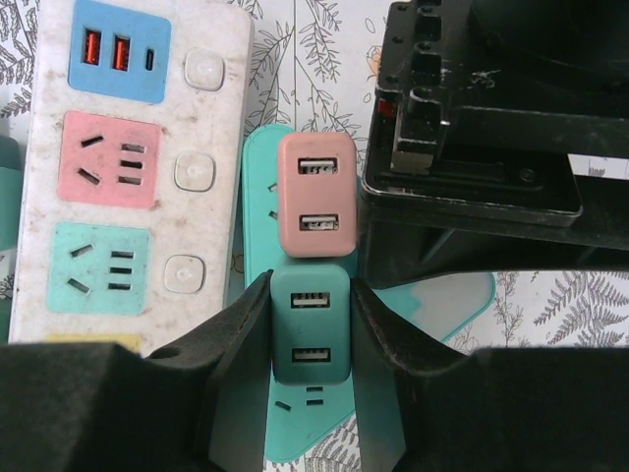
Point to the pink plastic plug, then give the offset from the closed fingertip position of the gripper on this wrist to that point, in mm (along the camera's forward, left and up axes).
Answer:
(316, 197), offset (-27, -2, 31)

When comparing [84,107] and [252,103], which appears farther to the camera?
[252,103]

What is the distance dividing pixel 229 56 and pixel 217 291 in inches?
3.87

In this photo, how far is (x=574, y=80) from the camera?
8.3 cm

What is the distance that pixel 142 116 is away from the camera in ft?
0.49

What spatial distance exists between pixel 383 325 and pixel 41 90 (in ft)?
0.48

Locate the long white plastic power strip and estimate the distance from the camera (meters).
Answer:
(222, 119), 0.160 meters

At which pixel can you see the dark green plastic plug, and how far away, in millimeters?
(310,339), 123 millimeters

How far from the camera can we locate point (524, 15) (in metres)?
0.08

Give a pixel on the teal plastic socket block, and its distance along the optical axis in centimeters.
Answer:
(257,187), 16.6 centimeters

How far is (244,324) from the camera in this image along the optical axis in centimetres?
9.4

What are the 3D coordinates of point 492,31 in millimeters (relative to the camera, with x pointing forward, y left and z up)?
(90, -42, 48)

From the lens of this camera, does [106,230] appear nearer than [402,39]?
No

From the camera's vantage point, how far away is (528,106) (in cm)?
8.2

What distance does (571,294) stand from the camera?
0.27 m

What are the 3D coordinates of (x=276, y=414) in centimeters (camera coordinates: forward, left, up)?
(16.9, 1.7, -7.9)

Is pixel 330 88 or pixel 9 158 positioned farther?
pixel 330 88

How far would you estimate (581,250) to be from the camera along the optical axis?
10.7cm

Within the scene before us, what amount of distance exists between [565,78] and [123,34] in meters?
0.15

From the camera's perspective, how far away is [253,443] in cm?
8.3

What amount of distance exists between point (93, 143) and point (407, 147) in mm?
121
